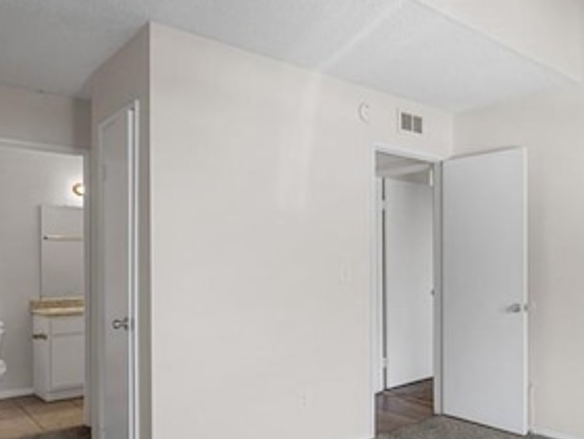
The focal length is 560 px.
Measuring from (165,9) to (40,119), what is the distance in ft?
6.38

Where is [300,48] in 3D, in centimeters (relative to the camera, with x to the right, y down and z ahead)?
(8, -90, 315)

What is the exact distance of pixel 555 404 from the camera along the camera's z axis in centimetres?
333

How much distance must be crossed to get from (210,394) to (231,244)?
79 cm

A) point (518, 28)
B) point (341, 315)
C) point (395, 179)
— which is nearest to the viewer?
point (518, 28)

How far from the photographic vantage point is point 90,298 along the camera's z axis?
4.05 m

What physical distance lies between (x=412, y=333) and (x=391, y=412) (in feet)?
3.66

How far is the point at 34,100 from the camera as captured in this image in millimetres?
4402

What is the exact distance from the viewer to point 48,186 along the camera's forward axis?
5.96 meters

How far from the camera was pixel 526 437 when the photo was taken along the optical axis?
3356mm

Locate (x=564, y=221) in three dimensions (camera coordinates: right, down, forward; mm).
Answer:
(1779, 7, 3371)

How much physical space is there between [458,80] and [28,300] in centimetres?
437

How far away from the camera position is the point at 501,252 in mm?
3625

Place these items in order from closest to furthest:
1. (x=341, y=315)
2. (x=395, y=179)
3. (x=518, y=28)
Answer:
(x=518, y=28), (x=341, y=315), (x=395, y=179)

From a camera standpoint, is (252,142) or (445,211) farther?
(445,211)

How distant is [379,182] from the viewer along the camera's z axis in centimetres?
492

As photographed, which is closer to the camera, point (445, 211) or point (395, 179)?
point (445, 211)

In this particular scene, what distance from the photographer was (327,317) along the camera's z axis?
3463 millimetres

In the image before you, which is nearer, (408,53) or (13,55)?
(408,53)

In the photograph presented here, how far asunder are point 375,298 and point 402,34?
5.73 ft

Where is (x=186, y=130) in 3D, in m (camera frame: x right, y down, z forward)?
(-0.48, -0.43, 3.04)

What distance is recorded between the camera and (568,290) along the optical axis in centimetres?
331

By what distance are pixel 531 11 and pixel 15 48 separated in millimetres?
2783
